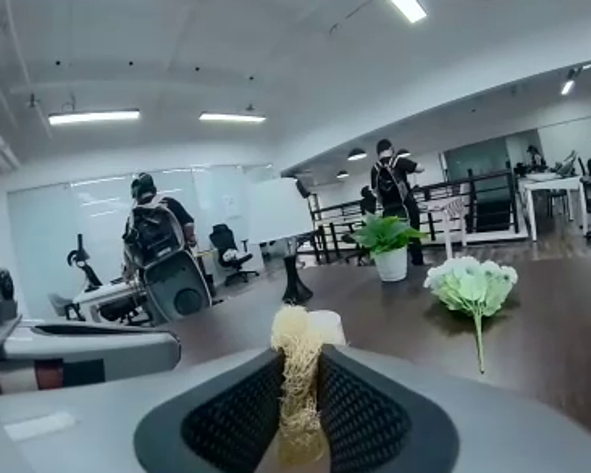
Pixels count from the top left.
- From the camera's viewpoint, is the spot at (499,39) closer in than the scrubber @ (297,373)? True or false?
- false
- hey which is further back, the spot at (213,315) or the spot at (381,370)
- Of the spot at (213,315) and the spot at (381,370), the camera is farther from the spot at (213,315).
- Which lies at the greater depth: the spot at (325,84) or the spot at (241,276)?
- Between the spot at (325,84) and the spot at (241,276), the object deeper in the scene is the spot at (241,276).
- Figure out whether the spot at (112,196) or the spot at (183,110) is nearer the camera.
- Of the spot at (183,110) and the spot at (112,196), the one in front from the camera's view is the spot at (112,196).
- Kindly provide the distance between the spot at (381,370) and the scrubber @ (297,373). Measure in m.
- Taking depth into account, the spot at (381,370) and the scrubber @ (297,373) are 0.04 m apart.
